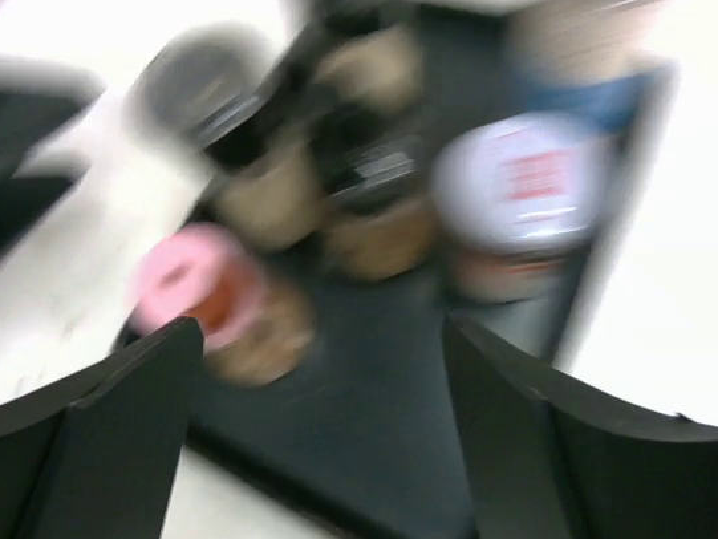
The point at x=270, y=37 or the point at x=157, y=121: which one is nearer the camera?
The point at x=157, y=121.

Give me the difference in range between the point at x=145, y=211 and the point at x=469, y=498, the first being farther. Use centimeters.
9.5 cm.

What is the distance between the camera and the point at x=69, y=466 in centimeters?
7.7 cm.

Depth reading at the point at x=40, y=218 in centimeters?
31.2 cm.

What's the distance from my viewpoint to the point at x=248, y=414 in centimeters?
30.8 cm.

